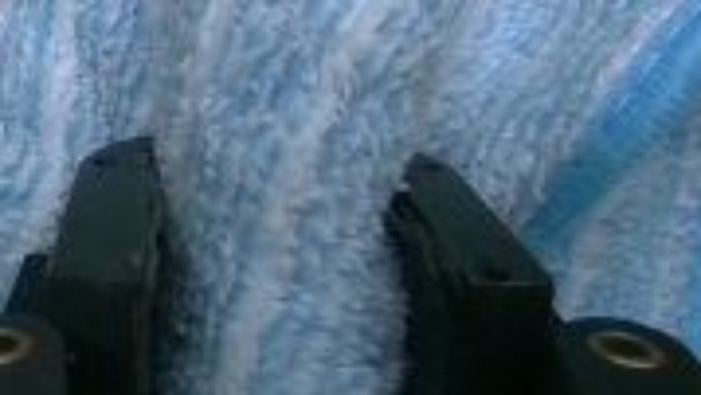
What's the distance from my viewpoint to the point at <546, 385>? approx. 72 millimetres
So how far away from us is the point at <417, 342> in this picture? approx. 78 millimetres
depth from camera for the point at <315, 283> approx. 78 millimetres
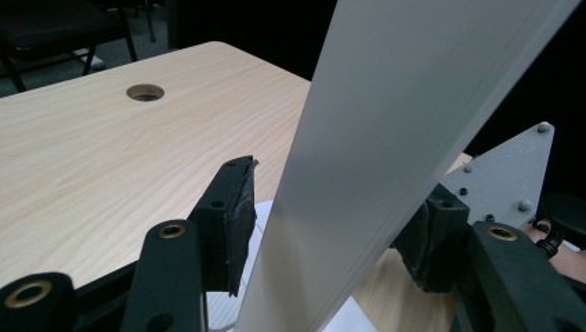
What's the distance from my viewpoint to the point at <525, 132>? approx. 174 millimetres
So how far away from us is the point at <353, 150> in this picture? approx. 78 millimetres
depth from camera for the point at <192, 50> approx. 565 millimetres
